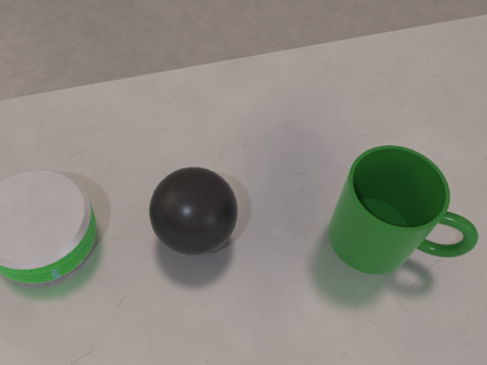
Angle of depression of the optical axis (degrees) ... 57
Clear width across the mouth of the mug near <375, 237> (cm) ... 6
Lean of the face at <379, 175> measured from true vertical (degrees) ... 1
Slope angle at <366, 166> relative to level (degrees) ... 89
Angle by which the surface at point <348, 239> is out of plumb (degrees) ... 1
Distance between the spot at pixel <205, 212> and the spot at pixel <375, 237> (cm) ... 12
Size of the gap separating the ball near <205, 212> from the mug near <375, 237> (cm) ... 8
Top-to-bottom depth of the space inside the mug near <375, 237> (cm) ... 7
